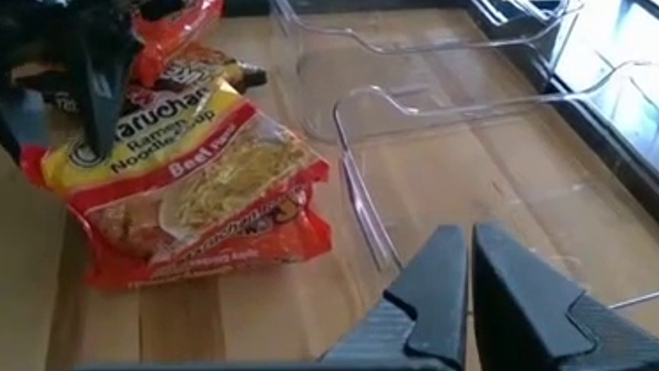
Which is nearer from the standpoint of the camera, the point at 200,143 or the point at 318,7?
the point at 200,143

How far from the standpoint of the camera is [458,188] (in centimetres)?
43.5

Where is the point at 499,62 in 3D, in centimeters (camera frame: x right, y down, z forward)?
(18.0, -13.0, 58.4)

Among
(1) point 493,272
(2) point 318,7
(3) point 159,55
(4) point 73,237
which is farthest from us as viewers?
(2) point 318,7

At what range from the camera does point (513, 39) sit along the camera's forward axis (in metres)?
0.597

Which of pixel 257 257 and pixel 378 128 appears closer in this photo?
pixel 257 257

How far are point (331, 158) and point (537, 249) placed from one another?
0.174 metres

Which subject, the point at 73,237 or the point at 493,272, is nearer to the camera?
the point at 493,272

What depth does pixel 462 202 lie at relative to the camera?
42.3cm

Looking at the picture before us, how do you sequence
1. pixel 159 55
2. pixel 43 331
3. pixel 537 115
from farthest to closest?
pixel 537 115
pixel 159 55
pixel 43 331

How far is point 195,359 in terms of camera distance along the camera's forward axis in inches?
12.86

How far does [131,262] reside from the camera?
347 millimetres

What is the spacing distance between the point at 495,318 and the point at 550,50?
1.814 ft

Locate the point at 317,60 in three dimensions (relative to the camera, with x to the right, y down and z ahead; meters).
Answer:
(-0.011, -0.124, 0.571)

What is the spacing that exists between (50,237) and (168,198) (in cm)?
10.1

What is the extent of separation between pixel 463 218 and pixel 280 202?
0.466ft

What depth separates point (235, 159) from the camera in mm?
343

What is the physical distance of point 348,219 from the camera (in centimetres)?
40.7

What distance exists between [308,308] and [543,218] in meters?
0.186

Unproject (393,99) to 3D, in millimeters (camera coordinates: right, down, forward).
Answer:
(60, -79, 524)

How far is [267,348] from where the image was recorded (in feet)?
1.089

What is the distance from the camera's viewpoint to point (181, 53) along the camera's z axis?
0.491 m

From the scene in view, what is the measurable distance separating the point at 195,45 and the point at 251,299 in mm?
249
